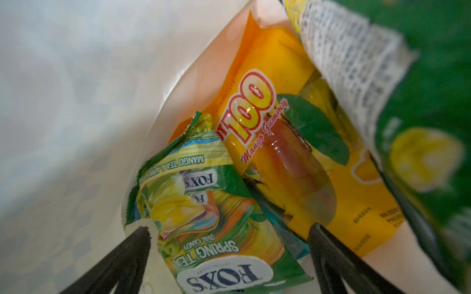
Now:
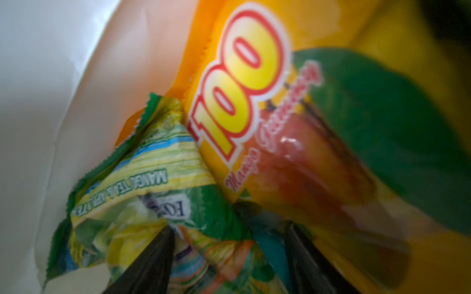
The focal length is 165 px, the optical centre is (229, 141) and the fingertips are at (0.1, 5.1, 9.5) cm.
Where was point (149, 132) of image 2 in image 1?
[192, 132]
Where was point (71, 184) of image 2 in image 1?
[141, 164]
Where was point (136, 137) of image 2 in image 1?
[184, 135]
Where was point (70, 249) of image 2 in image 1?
[137, 204]
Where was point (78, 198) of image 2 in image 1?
[143, 172]
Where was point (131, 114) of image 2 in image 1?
[180, 122]
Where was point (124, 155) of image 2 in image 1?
[174, 146]
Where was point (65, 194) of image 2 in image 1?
[137, 171]
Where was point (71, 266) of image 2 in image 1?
[137, 216]
